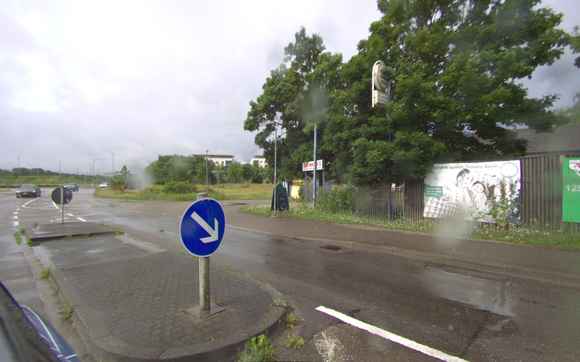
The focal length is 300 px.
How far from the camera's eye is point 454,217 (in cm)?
904

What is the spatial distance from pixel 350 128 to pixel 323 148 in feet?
15.9

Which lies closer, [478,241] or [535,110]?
[478,241]

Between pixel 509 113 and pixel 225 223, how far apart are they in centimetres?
1002

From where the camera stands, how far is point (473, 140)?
34.2ft

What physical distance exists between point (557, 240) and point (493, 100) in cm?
374

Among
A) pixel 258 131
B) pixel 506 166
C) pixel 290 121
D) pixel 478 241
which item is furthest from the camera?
pixel 258 131

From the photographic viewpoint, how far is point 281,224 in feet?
35.1

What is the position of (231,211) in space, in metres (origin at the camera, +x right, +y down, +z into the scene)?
(-2.84, 1.62, 15.83)

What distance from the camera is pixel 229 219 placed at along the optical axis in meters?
12.5

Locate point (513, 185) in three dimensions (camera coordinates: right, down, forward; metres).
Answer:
(5.92, 0.15, 7.82)

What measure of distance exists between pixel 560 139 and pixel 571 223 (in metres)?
30.8

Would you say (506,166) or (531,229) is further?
(506,166)

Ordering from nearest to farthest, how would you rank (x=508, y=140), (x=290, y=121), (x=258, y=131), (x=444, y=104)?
(x=444, y=104) → (x=508, y=140) → (x=290, y=121) → (x=258, y=131)

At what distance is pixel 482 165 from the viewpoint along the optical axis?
855cm

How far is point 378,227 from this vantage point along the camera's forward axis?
9.05 meters

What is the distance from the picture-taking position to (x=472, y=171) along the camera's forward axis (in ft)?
28.7

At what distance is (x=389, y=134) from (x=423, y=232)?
4008 millimetres

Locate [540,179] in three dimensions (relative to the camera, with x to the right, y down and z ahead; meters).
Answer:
(6.43, -0.02, 7.60)

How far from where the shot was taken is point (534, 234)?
22.1 ft

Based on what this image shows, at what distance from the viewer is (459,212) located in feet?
29.4

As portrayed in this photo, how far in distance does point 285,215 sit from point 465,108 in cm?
705

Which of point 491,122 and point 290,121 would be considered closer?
point 491,122
